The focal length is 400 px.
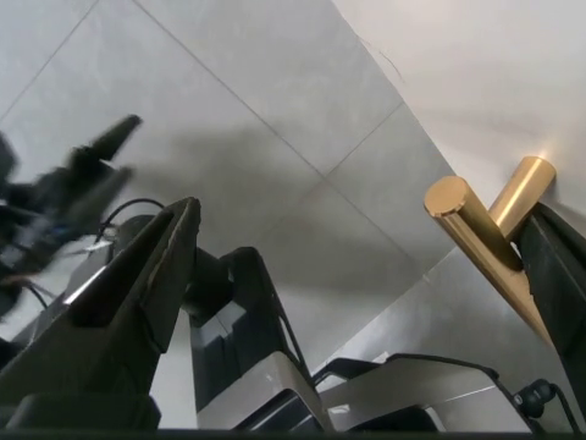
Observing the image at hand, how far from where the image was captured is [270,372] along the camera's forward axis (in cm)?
55.7

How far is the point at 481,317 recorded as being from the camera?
76.8 centimetres

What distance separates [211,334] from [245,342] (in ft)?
0.300

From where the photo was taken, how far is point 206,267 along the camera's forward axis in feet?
2.268

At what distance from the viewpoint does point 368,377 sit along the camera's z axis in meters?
0.852

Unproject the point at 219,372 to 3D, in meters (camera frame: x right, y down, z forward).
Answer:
(-0.116, 0.241, 0.647)

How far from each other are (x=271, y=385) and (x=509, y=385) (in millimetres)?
442

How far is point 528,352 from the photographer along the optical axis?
0.680 metres

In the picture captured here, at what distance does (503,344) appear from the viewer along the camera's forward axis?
719mm

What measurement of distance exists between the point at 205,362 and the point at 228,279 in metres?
0.145

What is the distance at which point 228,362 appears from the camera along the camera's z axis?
2.118ft

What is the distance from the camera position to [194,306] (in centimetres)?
69.9

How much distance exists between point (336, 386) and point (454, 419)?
9.79 inches

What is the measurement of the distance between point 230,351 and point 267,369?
0.116 m

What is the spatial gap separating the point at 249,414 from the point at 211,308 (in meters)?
0.217

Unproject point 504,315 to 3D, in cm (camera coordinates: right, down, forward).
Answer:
(40.8, 18.5, 74.5)

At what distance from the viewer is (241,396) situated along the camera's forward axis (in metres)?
0.572

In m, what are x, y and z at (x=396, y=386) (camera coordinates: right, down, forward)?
(0.216, 0.348, 0.824)
